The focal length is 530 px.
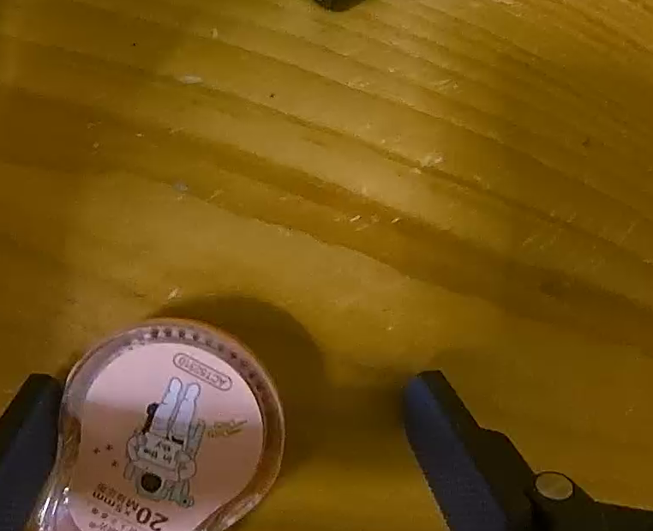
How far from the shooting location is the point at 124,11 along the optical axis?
12.2 centimetres

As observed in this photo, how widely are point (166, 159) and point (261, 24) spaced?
4.5 centimetres

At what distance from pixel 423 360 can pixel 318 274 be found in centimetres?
3.4

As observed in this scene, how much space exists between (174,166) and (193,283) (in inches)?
1.12

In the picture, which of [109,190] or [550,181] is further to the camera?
[550,181]

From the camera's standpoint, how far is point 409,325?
0.128 m

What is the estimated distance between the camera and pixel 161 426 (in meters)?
0.096

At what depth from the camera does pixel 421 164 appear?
0.132 metres

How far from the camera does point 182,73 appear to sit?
12.4 centimetres

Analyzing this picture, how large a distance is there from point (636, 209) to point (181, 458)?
5.65 inches

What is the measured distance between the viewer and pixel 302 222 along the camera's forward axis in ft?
0.412

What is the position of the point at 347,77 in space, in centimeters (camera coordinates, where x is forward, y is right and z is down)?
(13.1, 0.6, -4.8)

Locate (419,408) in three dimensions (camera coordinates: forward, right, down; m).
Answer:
(0.114, 0.021, 0.032)

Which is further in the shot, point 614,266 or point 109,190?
point 614,266

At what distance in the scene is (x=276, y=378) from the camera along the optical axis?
0.399 ft

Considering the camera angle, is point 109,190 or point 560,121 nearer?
point 109,190

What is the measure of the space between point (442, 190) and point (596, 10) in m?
0.093

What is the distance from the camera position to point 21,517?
7.7cm

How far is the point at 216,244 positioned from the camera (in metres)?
0.122

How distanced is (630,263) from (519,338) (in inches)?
1.81

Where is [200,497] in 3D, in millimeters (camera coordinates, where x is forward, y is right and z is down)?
(96, -24, 46)
